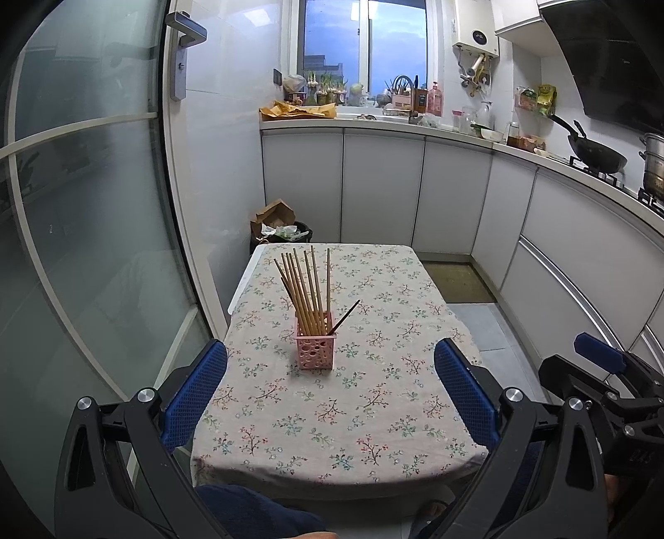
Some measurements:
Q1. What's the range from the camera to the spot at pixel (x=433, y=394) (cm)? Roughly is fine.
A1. 44cm

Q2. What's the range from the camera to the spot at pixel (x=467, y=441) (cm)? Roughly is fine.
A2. 34cm

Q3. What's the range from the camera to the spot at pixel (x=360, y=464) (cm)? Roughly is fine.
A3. 33cm

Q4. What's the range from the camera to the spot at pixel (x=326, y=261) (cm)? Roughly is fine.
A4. 85cm

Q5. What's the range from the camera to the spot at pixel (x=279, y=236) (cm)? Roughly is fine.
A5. 103cm

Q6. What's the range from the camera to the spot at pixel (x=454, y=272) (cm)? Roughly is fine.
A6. 138cm

